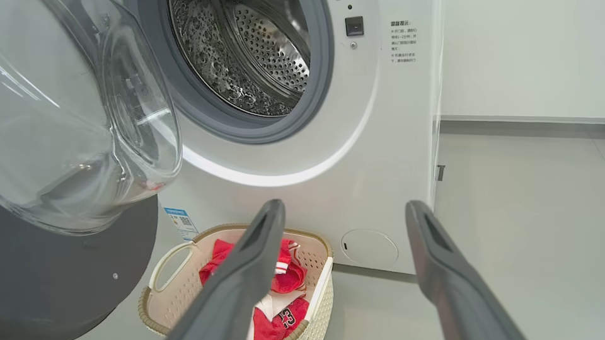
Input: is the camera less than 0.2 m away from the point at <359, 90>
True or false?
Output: false
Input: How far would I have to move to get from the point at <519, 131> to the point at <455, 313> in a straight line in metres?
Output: 1.044 m
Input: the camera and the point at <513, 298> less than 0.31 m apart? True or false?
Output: false
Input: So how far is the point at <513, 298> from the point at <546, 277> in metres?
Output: 0.079 m
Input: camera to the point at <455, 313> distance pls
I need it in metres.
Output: 0.063 m
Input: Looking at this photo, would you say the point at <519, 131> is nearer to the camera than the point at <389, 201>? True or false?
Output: false
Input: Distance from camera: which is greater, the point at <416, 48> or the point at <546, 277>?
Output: the point at <546, 277>
